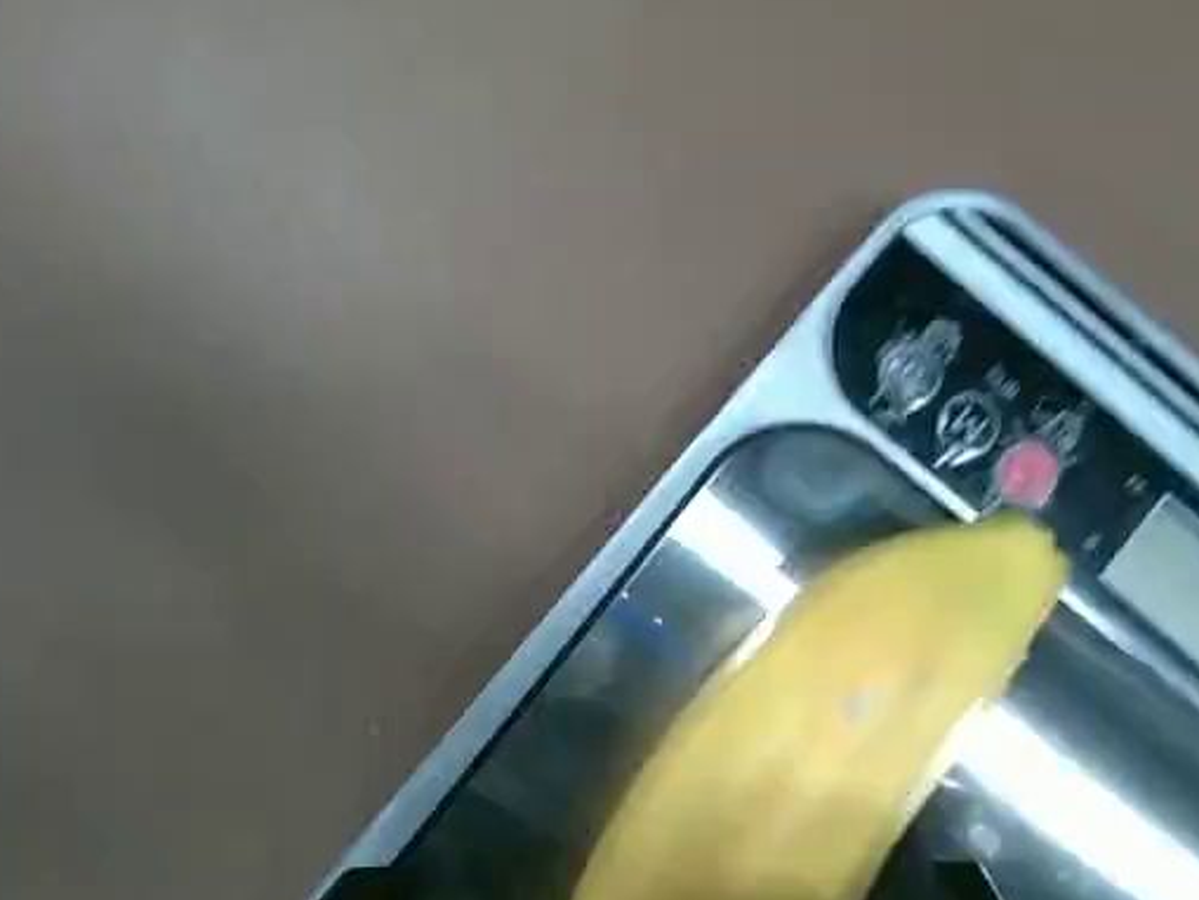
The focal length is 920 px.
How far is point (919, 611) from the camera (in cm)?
14.6
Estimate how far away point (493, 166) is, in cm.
19.8
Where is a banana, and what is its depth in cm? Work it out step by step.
Location: (736, 858)
Edge pixels: (654, 753), (878, 869)
Size in pixels = √((878 - 654)² + (869 - 753)²) = 252 px
True size ≈ 4.0 cm
Depth = focal length × true size / size in pixels = 920 × 4.0 / 252 = 14.6 cm
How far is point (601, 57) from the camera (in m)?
0.200
